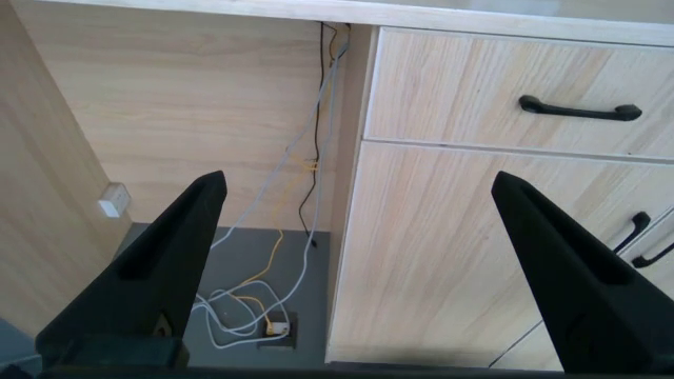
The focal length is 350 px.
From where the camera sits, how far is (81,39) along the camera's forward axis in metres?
0.837

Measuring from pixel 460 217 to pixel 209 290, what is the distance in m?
0.905

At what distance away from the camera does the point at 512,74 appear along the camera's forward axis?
350mm

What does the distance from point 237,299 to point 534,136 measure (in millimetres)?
981

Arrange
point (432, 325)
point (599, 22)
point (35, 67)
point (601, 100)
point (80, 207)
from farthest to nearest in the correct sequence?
point (80, 207) → point (35, 67) → point (432, 325) → point (601, 100) → point (599, 22)

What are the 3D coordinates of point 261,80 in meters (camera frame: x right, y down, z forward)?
(-0.192, -0.297, 0.896)

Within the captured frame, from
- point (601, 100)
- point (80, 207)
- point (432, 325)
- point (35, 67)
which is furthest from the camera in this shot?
point (80, 207)

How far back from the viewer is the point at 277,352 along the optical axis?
104.7cm

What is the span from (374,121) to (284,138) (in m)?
0.664

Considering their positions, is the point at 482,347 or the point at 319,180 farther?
the point at 319,180

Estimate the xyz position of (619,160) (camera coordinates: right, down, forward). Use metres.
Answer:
(0.338, -0.047, 0.432)

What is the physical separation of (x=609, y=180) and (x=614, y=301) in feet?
1.565

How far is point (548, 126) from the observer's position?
0.394 m

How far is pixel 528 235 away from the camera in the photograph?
0.358ft

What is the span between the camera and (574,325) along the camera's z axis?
8.7 cm

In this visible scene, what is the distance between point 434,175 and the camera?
1.473 ft

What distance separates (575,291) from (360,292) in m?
0.606

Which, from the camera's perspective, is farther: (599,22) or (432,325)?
(432,325)

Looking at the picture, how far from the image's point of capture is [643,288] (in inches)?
3.16

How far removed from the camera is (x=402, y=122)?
0.391 metres

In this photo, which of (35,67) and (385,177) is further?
(35,67)

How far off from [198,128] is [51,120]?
350 millimetres

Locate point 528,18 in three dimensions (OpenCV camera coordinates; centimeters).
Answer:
(16.4, -15.6, 30.9)
